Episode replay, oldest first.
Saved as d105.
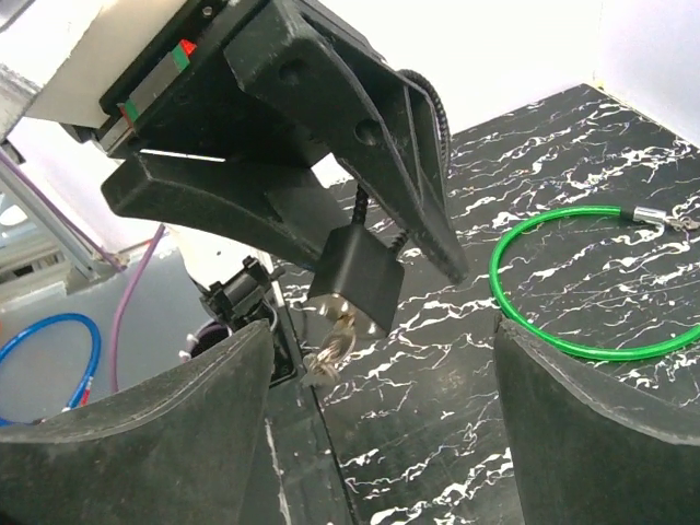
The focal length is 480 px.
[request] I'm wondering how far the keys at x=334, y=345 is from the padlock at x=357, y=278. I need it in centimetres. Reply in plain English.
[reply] I get 2.5 centimetres.
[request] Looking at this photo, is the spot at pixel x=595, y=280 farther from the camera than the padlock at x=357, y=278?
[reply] Yep.
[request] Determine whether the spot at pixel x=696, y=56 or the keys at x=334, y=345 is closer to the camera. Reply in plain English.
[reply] The keys at x=334, y=345 is in front.
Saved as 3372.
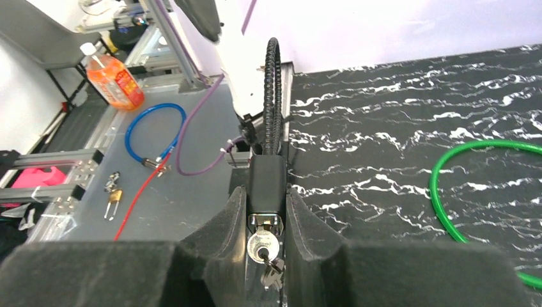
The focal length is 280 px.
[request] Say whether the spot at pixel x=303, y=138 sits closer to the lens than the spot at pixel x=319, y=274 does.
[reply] Nope.
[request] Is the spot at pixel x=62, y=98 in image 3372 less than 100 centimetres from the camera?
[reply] Nope.
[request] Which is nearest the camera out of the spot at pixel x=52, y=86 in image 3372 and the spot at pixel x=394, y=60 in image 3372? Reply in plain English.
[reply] The spot at pixel x=394, y=60 in image 3372.
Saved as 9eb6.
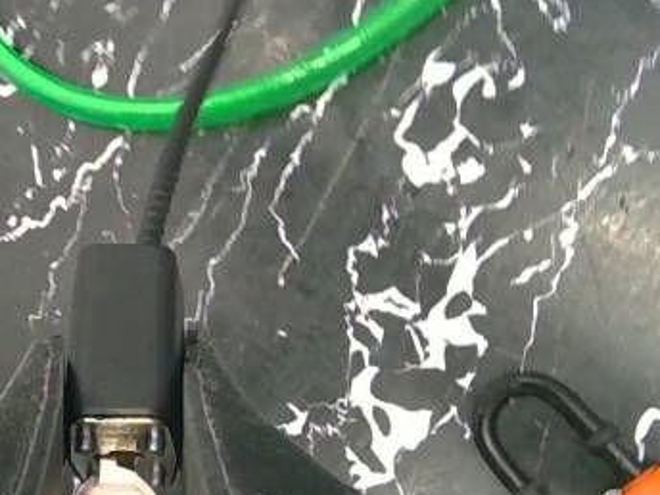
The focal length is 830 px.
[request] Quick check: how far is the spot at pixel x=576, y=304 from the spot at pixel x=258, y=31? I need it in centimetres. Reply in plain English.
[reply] I get 14.0 centimetres.
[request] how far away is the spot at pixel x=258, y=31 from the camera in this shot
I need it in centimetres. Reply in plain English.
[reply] About 30.1 centimetres from the camera.
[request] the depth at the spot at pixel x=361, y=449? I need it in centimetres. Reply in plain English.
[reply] About 27.2 centimetres.
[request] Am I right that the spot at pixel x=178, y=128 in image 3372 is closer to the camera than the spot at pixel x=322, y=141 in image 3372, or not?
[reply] Nope.
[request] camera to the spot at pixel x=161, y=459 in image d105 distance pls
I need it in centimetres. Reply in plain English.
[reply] Maybe 7.7 centimetres.
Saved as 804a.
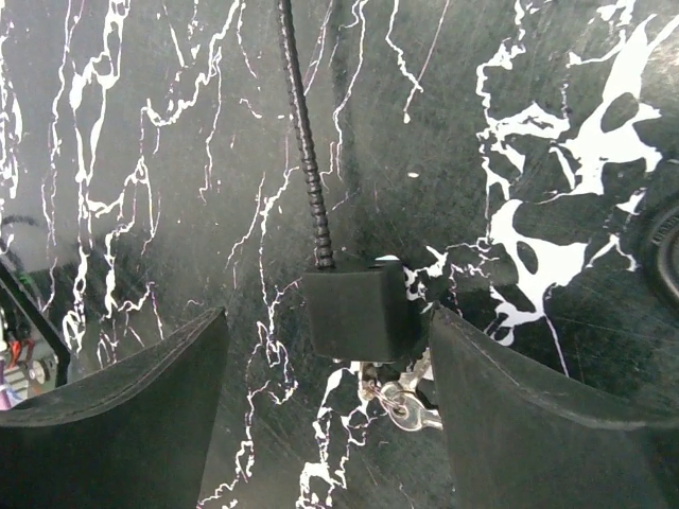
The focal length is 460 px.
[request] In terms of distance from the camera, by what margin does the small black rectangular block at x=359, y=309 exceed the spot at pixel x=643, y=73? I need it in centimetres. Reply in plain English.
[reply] Roughly 4.0 centimetres farther from the camera.
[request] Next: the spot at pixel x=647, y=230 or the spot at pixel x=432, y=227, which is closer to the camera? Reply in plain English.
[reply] It's the spot at pixel x=647, y=230.
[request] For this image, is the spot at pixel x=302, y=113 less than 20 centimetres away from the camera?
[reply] Yep.
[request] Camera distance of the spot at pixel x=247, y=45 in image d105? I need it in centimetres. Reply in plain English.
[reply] Roughly 11.9 centimetres.
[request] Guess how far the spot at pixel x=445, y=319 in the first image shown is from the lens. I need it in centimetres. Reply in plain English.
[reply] Roughly 61.9 centimetres.
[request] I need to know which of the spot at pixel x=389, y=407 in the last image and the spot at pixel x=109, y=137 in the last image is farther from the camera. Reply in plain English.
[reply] I'd go with the spot at pixel x=109, y=137 in the last image.
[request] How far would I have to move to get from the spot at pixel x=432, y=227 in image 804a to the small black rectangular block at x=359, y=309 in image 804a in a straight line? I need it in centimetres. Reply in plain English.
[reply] I'd say 3.5 centimetres.
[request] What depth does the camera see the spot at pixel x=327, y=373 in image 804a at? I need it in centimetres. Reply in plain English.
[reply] Estimated at 18.8 centimetres.
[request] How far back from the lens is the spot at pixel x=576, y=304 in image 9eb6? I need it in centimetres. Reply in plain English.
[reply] Looks like 25.8 centimetres.
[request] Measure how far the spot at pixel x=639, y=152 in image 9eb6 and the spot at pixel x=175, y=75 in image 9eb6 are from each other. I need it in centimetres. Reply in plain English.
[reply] Just about 15.6 centimetres.
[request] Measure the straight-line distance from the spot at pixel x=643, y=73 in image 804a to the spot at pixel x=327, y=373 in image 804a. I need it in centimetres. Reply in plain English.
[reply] Approximately 14.3 centimetres.
